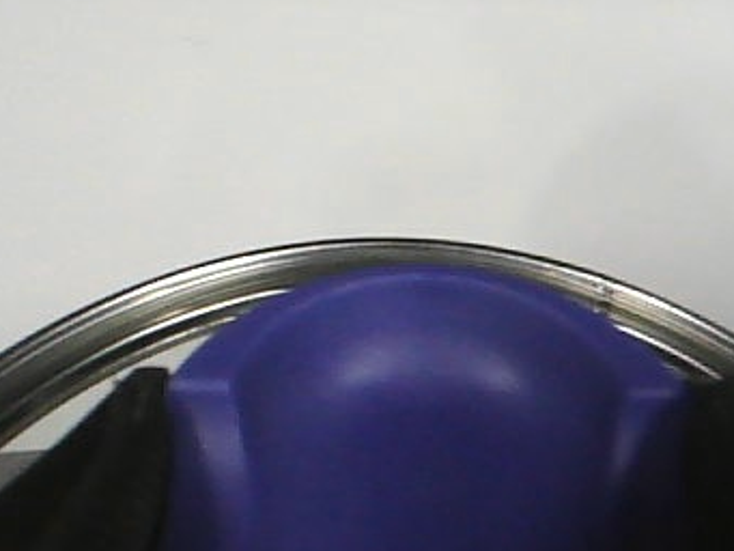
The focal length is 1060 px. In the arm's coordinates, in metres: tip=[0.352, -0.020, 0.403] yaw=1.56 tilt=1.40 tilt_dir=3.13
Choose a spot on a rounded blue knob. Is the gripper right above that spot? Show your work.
Rounded blue knob: pixel (422, 500)
Spot straight below the gripper: (430, 448)
Offset right in the image ~ -0.001 m
Offset up in the image ~ -0.004 m
Image right, in the arm's axes = (cos(yaw), sin(yaw)) = (cos(1.56), sin(1.56)) = (0.011, 1.000)
Image up, in the arm's axes = (-sin(yaw), cos(yaw)) = (-1.000, 0.011)
Move = offset right * image right + offset up * image up = -0.001 * (0.011, 1.000) + (-0.004) * (-1.000, 0.011) = (0.004, -0.001) m
New position = tip + move = (0.352, -0.020) + (0.004, -0.001) = (0.356, -0.021) m
Distance to move = sqrt(0.004**2 + (-0.001)**2) = 0.004 m
Lined up (within 0.02 m)? 0.004 < 0.02, so yes
